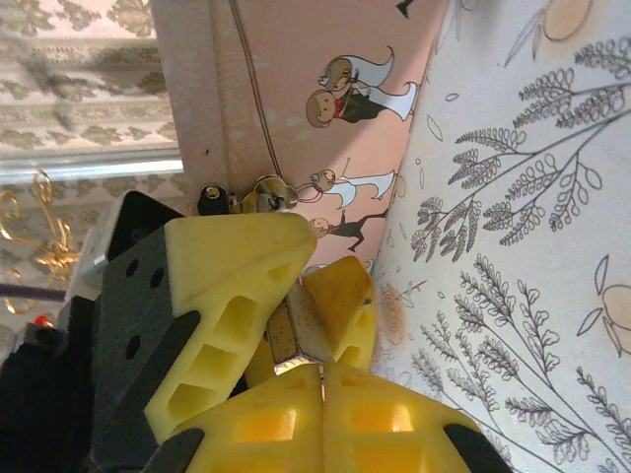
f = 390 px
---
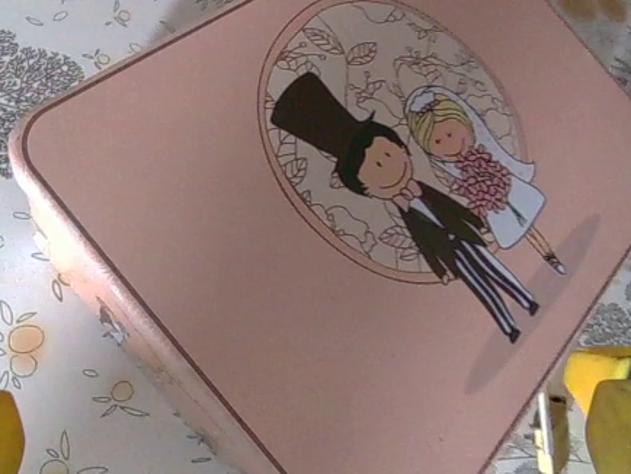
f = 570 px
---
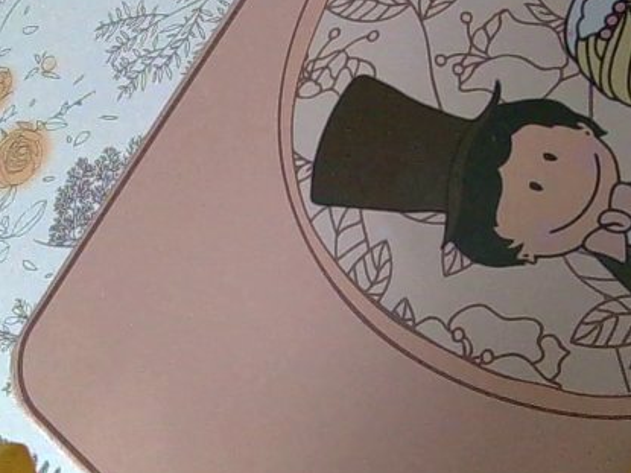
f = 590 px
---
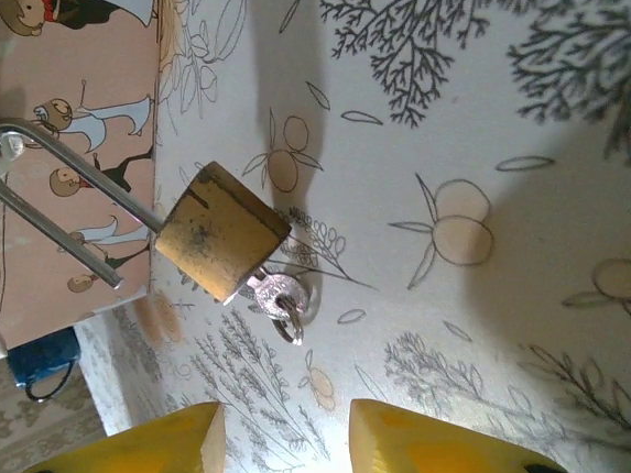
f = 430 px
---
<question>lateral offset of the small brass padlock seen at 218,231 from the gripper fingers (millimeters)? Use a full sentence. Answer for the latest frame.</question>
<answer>The arm's lateral step to align the jaws with the small brass padlock seen at 218,231 is 16mm left.</answer>
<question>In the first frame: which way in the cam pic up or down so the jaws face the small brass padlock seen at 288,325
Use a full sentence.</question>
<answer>Pointing the TCP at the small brass padlock seen at 288,325 means moving it in the image up.</answer>
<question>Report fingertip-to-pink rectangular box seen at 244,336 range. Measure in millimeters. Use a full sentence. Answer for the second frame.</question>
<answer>The straight-line distance between the gripper tips and the pink rectangular box seen at 244,336 is 76mm.</answer>
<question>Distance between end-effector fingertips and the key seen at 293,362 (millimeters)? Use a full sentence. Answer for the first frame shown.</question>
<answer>From the fingertips, the distance to the key seen at 293,362 comes to 9mm.</answer>
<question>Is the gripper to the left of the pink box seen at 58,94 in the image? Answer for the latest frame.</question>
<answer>No.</answer>
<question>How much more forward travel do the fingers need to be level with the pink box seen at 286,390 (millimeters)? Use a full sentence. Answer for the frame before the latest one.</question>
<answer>Depth-wise, along the approach, the pink box seen at 286,390 lies in front of the fingers by 21mm.</answer>
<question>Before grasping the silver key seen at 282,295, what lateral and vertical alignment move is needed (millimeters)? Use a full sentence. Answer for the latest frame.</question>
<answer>Lining up the fingers on the silver key seen at 282,295 means moving them 1mm left and 10mm up.</answer>
